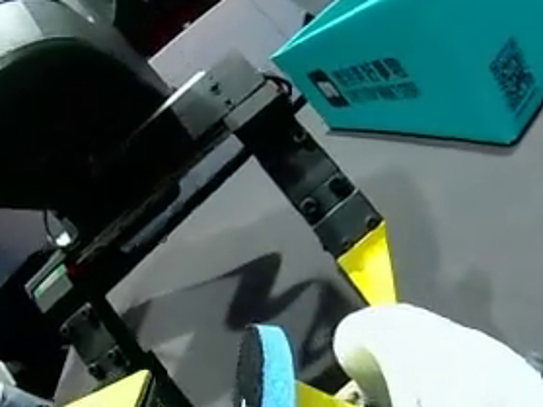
Looking at this photo, what's the depth of the point at column 148, row 402 (metres)? Round it. Tell me briefly. The depth is 0.09 m.
Is the separation between the point at column 542, row 252 and the camera under 0.12 m? Answer yes or no. no
Could you estimate how far the point at column 20, row 277 is from the camera (metres)? Round it. Tell me briefly. Looks like 2.33 m.
depth from camera for the point at column 207, row 302
Report lengths in metres. Round it. Tell me briefly. Approximately 0.46 m.
I need to know: is the point at column 306, row 82 nearer the camera than the point at column 485, row 316 is? Answer yes or no. no
Tell me the distance from the camera to the point at column 481, row 308. Report lengths in metres. Round it. Tell me briefly. 0.20 m.
What is the true 3D distance from the point at column 207, row 302 to the point at column 542, row 252 (metres)? Round it. Tell me briefly. I get 0.36 m.
